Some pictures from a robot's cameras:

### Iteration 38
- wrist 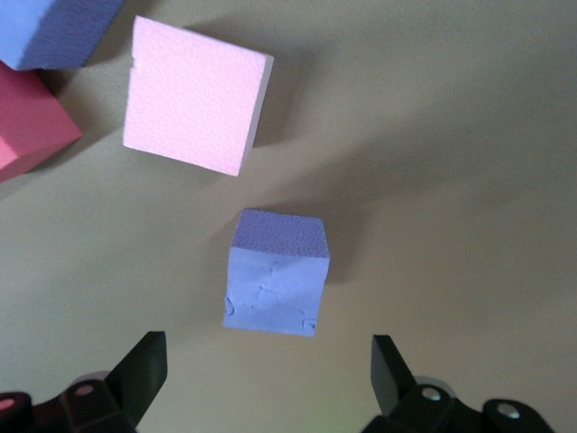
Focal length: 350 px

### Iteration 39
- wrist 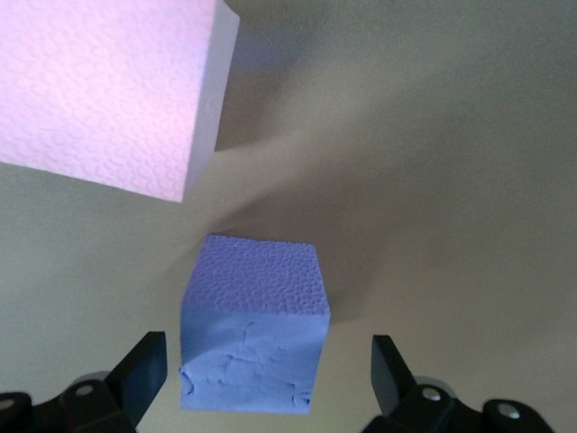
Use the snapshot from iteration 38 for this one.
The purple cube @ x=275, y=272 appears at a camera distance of 8.4in.
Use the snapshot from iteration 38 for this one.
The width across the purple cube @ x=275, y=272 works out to 2.3in.
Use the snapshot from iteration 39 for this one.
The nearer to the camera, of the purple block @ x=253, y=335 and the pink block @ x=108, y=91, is the pink block.
